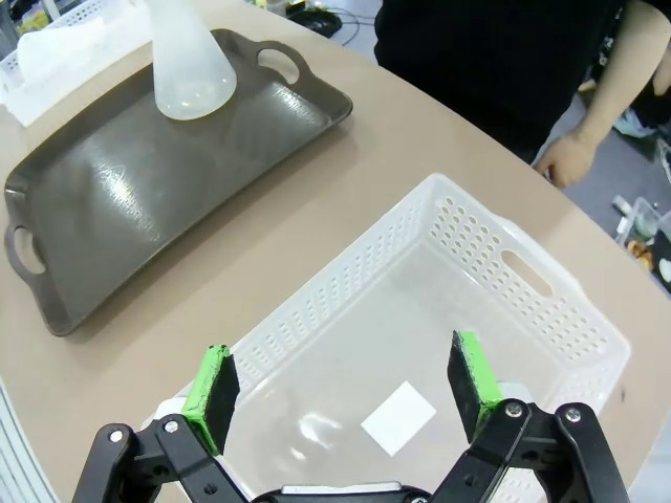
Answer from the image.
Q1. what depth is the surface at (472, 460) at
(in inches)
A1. ~3.0 inches.

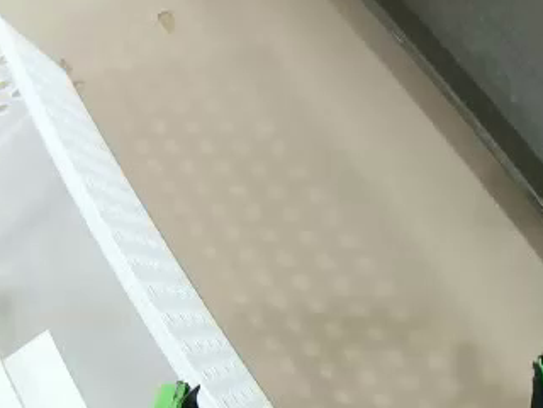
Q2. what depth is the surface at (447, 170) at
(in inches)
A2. ~9.6 inches.

